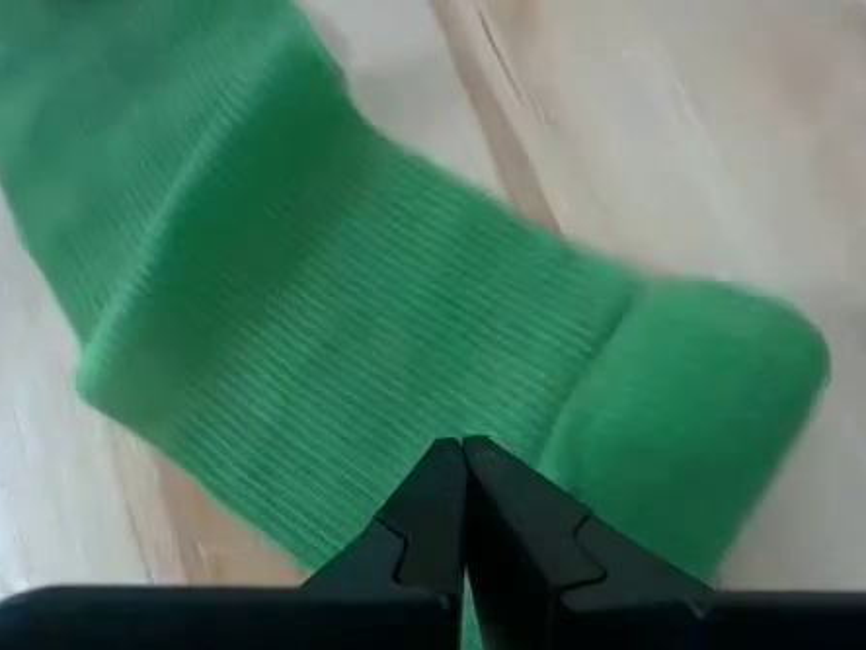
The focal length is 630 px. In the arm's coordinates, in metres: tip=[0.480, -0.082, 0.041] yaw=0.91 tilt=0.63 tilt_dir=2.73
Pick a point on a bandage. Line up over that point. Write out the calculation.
Bandage: at (363, 449)
Going straight down, the gripper lands at: (482, 482)
Offset right in the image ≈ -0.028 m
Offset up in the image ≈ 0.007 m
Image right, in the arm's axes = (cos(yaw), sin(yaw)) = (cos(0.91), sin(0.91)) = (0.614, 0.790)
Image up, in the arm's axes = (-sin(yaw), cos(yaw)) = (-0.790, 0.614)
Move = offset right · image right + offset up · image up = -0.028 · (0.614, 0.790) + 0.007 · (-0.790, 0.614) = (-0.023, -0.018) m
Target = tip + move = (0.480, -0.082) + (-0.023, -0.018) = (0.457, -0.100) m
Distance to move = √((-0.023)² + (-0.018)²) = 0.029 m
Lined up before the move (within 0.02 m)? 0.029 ≥ 0.02, so no
